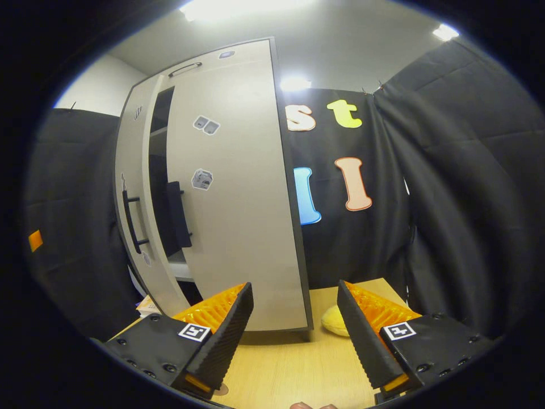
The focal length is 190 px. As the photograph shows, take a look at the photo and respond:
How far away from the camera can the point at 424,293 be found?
611 mm

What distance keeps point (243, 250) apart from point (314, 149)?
0.736m

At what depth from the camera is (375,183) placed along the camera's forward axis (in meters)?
0.878

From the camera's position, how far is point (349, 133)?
0.909m

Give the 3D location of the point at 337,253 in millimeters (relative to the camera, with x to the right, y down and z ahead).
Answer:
(325, 284, 846)

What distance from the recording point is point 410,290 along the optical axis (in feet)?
2.409

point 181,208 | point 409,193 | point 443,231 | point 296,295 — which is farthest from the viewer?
point 409,193

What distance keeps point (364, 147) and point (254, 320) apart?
3.435ft

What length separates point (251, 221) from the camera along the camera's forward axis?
13.62 inches

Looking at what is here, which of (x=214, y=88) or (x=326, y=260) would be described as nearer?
(x=214, y=88)

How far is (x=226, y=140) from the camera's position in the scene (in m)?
0.324

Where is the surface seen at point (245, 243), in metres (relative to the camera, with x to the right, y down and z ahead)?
(-0.054, 0.088, 0.349)

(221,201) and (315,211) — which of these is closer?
(221,201)

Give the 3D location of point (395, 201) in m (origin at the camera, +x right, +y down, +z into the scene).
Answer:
(0.677, -0.024, 0.842)

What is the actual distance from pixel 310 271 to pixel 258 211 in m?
0.643

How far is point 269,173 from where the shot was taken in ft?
1.116

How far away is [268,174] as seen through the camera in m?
0.340

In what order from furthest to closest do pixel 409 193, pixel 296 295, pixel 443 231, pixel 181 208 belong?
pixel 409 193
pixel 443 231
pixel 296 295
pixel 181 208

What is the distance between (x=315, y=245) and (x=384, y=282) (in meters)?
0.435

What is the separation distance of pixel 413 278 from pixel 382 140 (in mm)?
959

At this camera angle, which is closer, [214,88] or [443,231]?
[214,88]

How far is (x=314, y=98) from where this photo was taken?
3.207 feet

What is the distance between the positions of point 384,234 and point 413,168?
444mm
